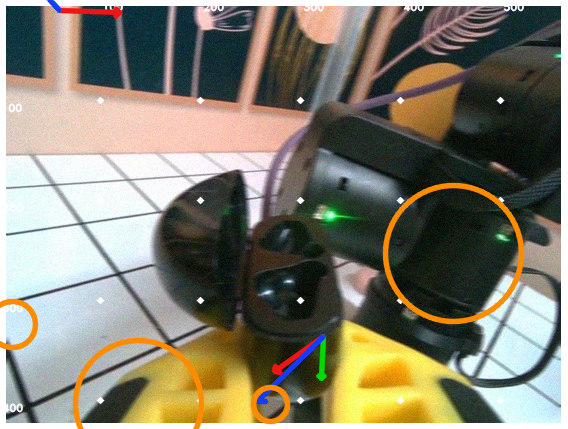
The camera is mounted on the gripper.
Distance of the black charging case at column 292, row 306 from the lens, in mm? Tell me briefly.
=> Depth: 70 mm.
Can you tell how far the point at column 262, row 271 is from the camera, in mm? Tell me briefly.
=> About 72 mm from the camera.
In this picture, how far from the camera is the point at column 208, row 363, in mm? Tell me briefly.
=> Maybe 70 mm.
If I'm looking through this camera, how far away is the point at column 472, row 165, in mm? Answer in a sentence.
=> I'd estimate 144 mm.
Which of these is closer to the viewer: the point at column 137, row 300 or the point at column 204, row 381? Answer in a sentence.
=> The point at column 204, row 381 is nearer.
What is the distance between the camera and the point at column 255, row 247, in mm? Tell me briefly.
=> Somewhere near 80 mm.
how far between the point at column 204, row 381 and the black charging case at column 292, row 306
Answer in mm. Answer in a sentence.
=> That's roughly 24 mm.
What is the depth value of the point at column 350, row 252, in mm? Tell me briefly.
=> Around 160 mm.
